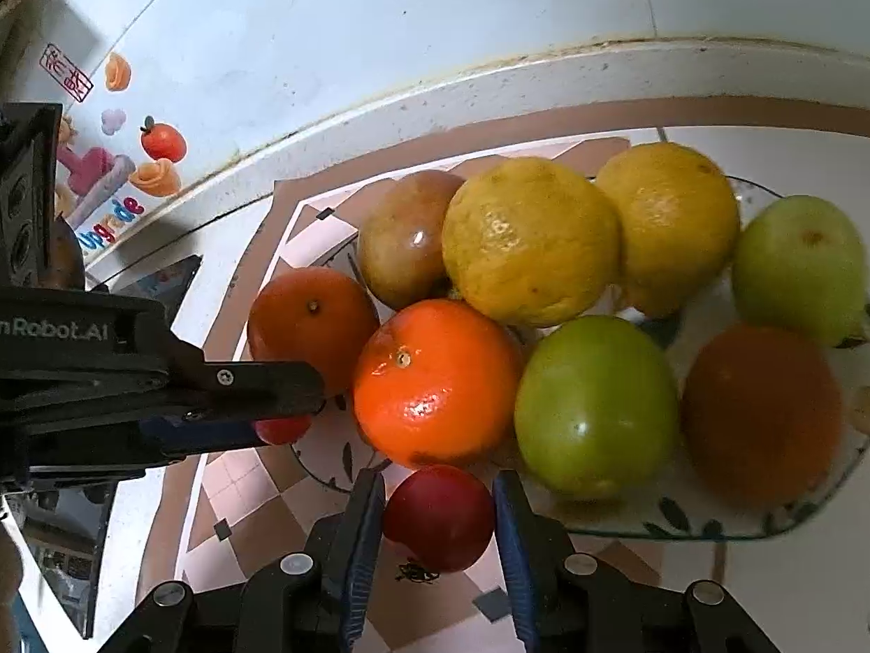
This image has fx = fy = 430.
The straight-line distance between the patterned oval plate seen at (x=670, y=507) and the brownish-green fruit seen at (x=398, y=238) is 14.0 cm.
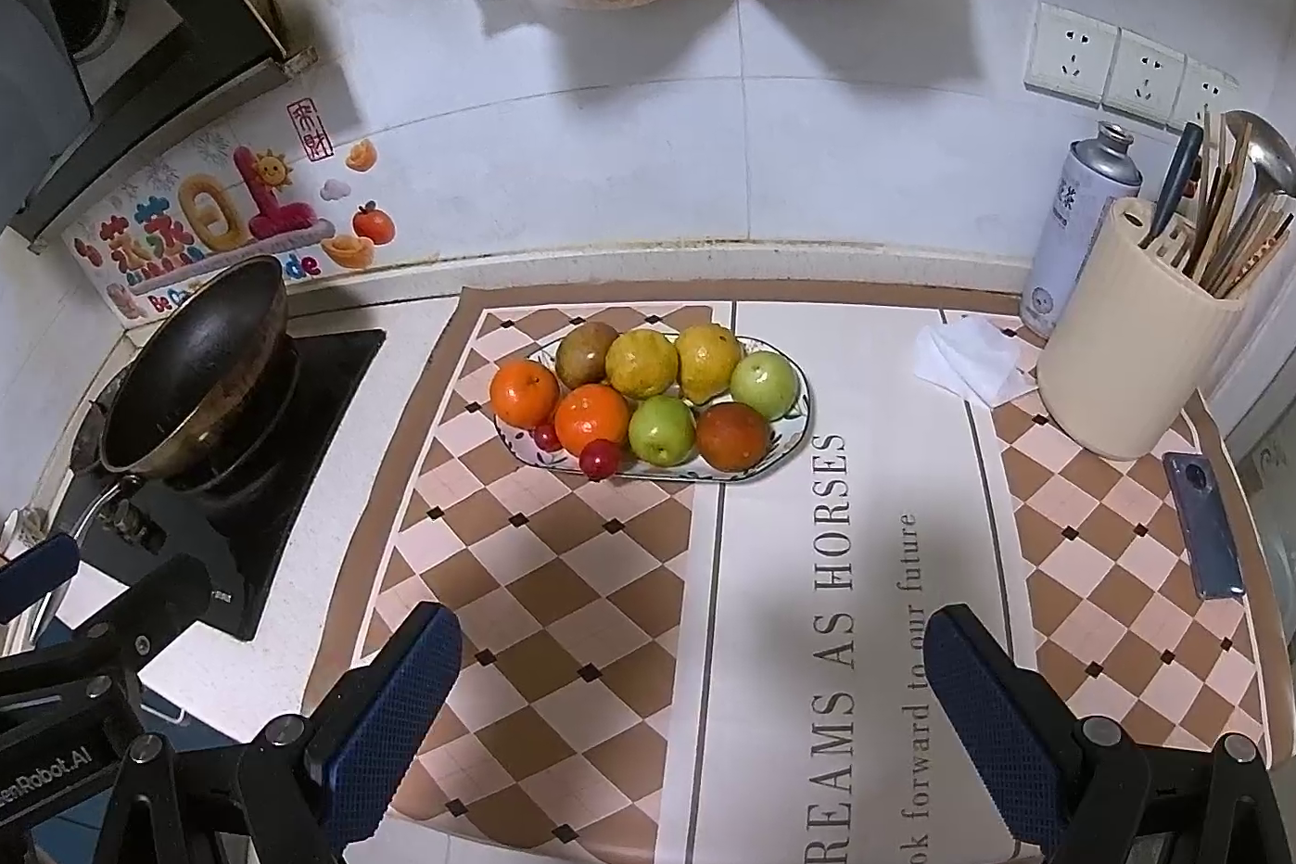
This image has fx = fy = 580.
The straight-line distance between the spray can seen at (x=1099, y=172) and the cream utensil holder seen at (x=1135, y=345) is 16.4 cm.
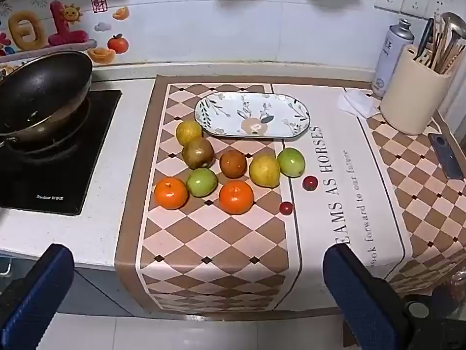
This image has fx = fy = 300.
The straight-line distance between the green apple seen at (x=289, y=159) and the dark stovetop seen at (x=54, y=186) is 51.1 cm.
